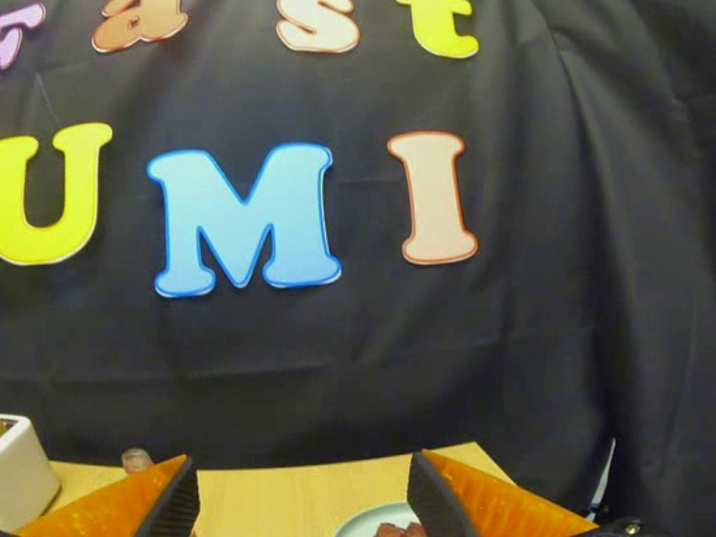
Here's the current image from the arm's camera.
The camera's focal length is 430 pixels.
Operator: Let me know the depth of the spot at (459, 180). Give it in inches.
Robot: Somewhere near 32.3 inches.
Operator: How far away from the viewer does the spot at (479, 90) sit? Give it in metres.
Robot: Looks like 0.840 metres.
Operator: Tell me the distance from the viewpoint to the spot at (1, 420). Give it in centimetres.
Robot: It's 43.0 centimetres away.
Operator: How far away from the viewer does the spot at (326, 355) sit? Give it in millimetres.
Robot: The camera is 752 millimetres from the spot at (326, 355).
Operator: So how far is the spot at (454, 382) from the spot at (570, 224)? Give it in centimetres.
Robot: Roughly 45.3 centimetres in a straight line.
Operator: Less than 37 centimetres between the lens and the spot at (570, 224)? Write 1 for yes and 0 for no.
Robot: 0
